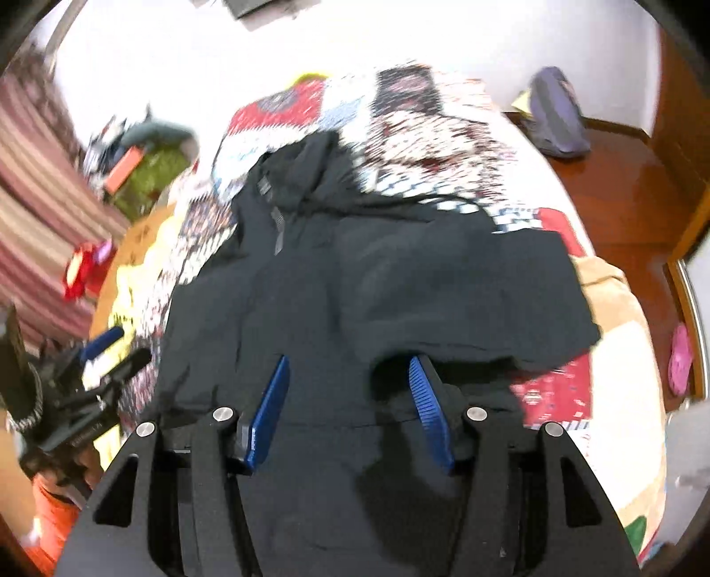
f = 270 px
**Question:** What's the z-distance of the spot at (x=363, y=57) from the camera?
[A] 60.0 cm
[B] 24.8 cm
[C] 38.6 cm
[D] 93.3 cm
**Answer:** D

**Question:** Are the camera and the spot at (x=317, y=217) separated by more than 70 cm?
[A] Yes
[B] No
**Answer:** B

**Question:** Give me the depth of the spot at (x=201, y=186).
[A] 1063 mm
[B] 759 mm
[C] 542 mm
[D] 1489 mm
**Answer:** C

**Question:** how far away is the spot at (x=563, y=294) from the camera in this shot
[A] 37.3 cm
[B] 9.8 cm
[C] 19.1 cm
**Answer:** C

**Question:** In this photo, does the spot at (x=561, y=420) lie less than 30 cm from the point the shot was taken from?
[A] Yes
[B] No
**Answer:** A

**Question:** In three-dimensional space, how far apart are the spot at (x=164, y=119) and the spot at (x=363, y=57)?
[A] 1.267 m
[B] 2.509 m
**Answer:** A

